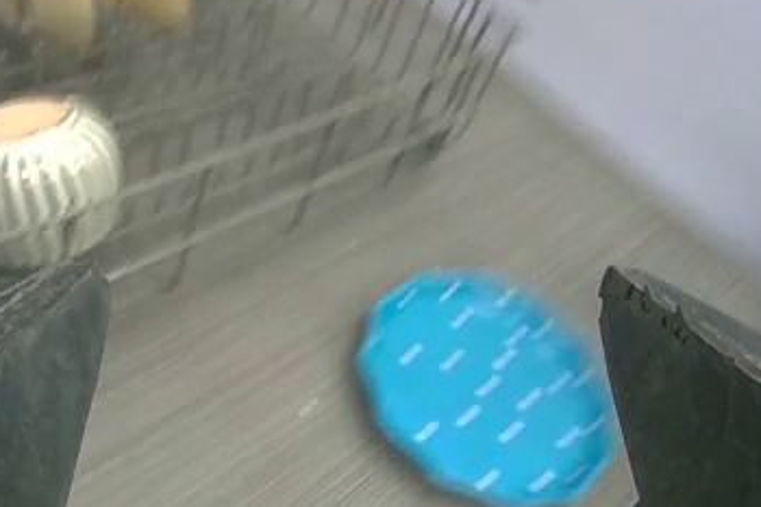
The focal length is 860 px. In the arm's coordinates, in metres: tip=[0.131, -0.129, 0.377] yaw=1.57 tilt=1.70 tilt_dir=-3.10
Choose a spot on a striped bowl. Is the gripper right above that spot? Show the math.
Striped bowl: at (33, 168)
Going straight down, the gripper lands: below the picture
Error right in the picture ≈ -0.116 m
Error up in the picture ≈ 0.253 m
Picture right, in the arm's axes = (cos(yaw), sin(yaw)) = (cos(1.57), sin(1.57)) = (0.001, 1.000)
Picture up, in the arm's axes = (-sin(yaw), cos(yaw)) = (-1.000, 0.001)
Move = error right × picture right + error up × picture up = -0.116 × (0.001, 1.000) + 0.253 × (-1.000, 0.001) = (-0.253, -0.116) m
New position = tip + move = (0.131, -0.129) + (-0.253, -0.116) = (-0.122, -0.245) m
Distance to move = √((-0.253)² + (-0.116)²) = 0.278 m
Lined up (within 0.02 m)? 0.278 ≥ 0.02, so no
